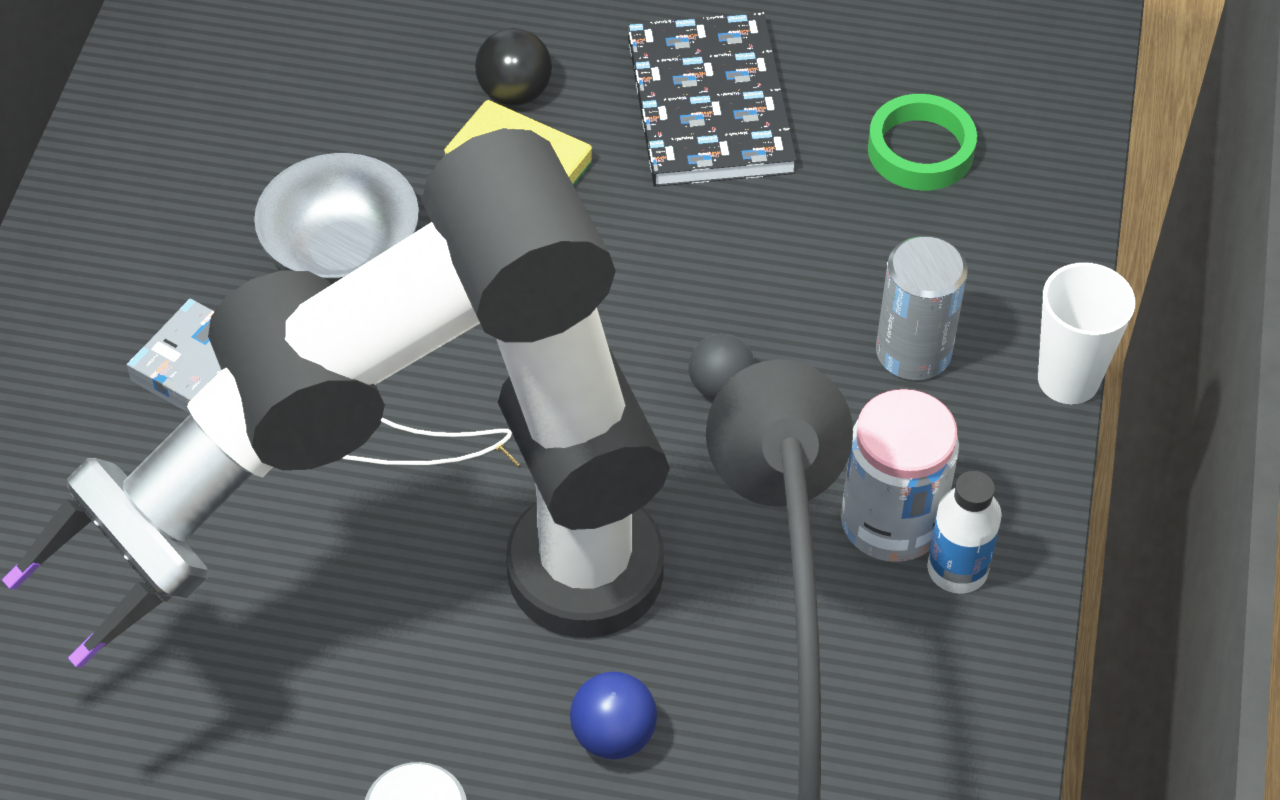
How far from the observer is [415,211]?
213.4cm

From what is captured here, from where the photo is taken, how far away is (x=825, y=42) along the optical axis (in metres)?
2.326

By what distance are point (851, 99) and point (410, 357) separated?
76.9cm

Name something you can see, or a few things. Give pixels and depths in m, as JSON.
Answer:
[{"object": "box", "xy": [177, 357], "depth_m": 2.065}]

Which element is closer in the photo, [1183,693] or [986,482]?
[986,482]

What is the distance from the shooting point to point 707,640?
1934 millimetres

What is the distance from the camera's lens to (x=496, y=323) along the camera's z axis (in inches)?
62.07

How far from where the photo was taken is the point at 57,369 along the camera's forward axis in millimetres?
2088

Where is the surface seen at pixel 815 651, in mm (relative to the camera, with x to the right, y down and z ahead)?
(116, 166, 1601)

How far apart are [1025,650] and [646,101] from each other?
2.132ft

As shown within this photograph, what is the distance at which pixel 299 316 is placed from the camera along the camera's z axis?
1671 mm

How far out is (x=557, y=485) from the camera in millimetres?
1756

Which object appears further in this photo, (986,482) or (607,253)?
(986,482)

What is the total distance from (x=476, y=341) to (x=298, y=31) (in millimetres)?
418

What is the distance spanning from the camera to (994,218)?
219.7cm

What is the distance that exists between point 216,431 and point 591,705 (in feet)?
1.190

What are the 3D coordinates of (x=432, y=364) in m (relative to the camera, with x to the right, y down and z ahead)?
(-0.179, -0.031, 2.094)

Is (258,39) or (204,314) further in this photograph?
(258,39)
